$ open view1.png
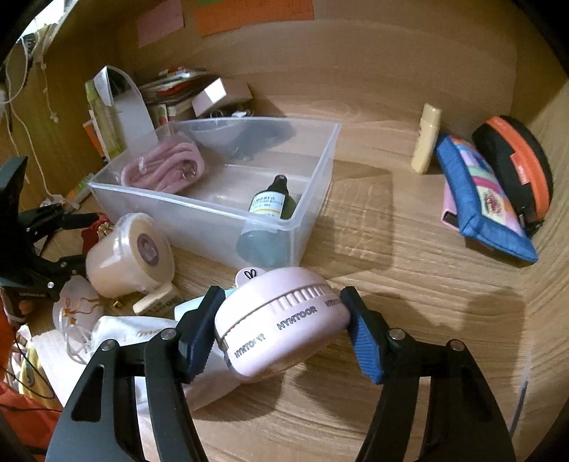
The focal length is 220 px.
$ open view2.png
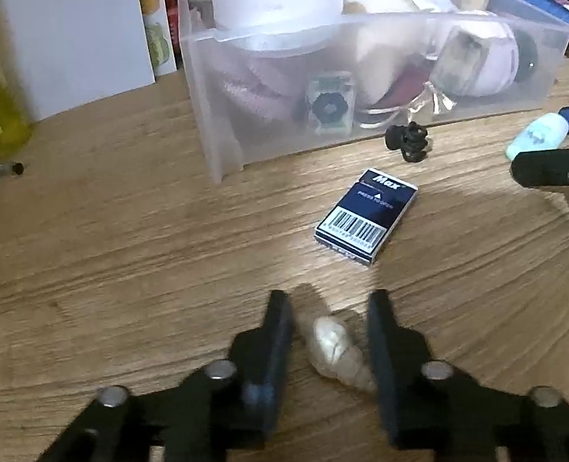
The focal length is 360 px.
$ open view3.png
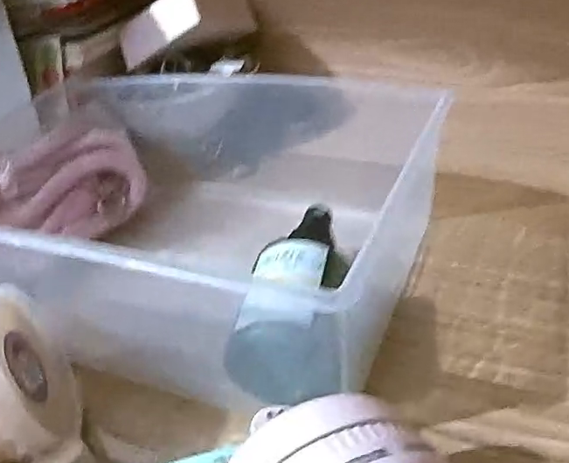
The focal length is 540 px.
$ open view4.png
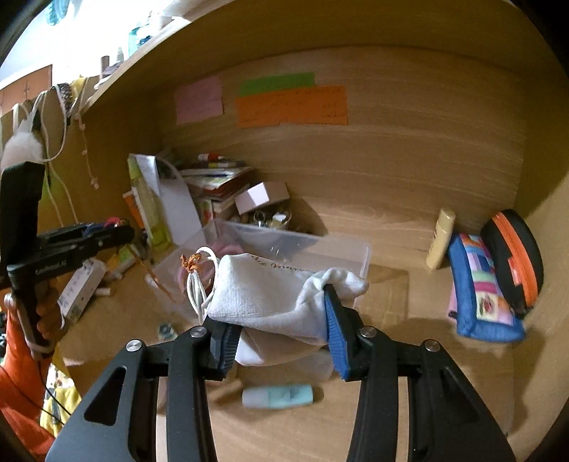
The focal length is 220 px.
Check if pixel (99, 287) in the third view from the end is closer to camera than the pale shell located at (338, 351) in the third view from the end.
no
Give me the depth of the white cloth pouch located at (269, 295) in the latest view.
Approximately 4.0 inches.
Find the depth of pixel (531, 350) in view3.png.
About 8.0 inches.
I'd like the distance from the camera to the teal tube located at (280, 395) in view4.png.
About 6.9 inches from the camera.
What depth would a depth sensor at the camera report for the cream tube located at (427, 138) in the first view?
Somewhere near 8.6 inches.
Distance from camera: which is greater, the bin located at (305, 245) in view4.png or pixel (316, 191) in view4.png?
It would be pixel (316, 191) in view4.png.
